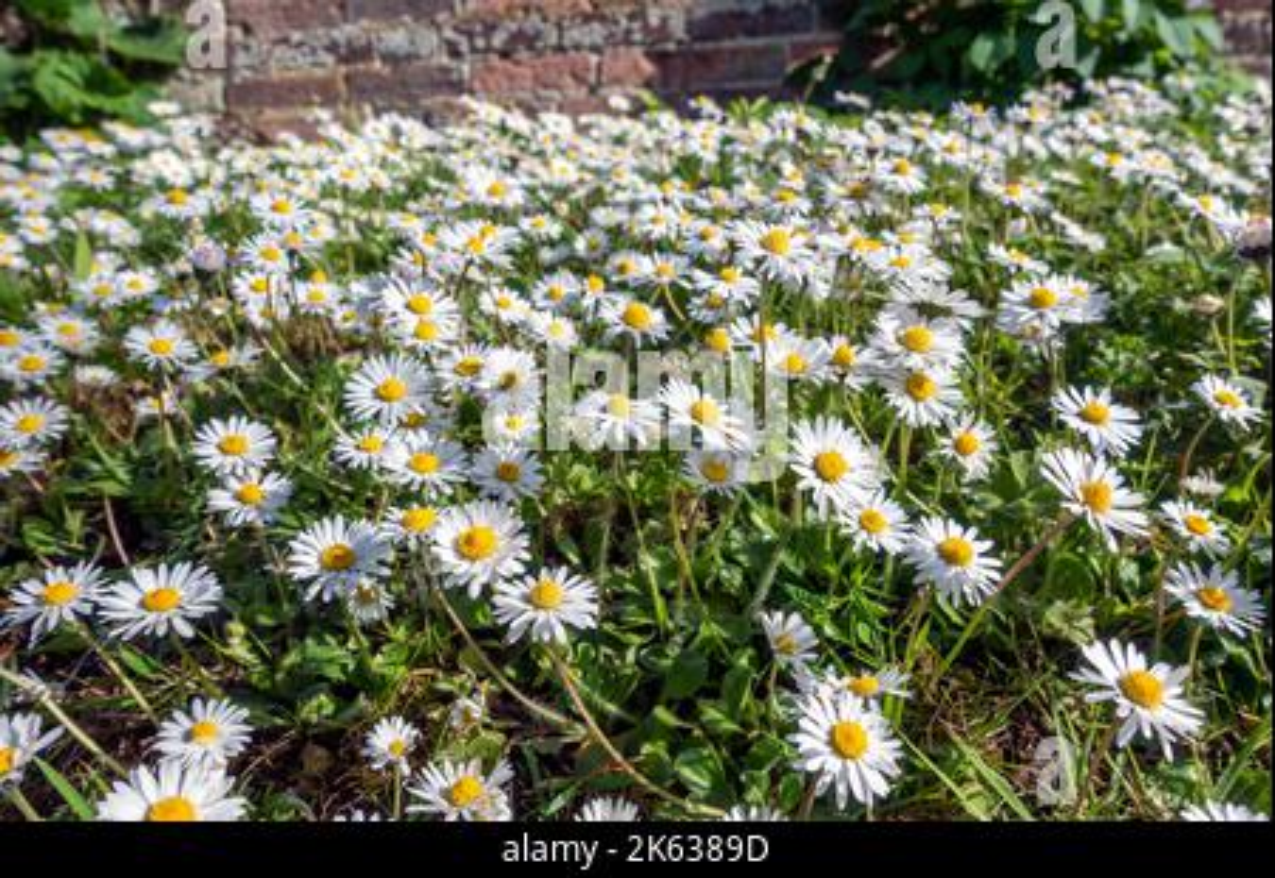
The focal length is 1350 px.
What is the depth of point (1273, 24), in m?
2.342
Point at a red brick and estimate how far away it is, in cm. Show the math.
Pixel: (723, 66)
Opposite edges: (664, 72), (786, 58)
Apparent size = √((786 - 664)² + (72 - 58)²) = 123 px
True size ≈ 21.5 cm
Distance from the camera = focal length · true size / apparent size = 1350 · 21.5 / 123 = 236.0 cm
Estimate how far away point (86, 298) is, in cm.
143.6
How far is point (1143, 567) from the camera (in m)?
1.201
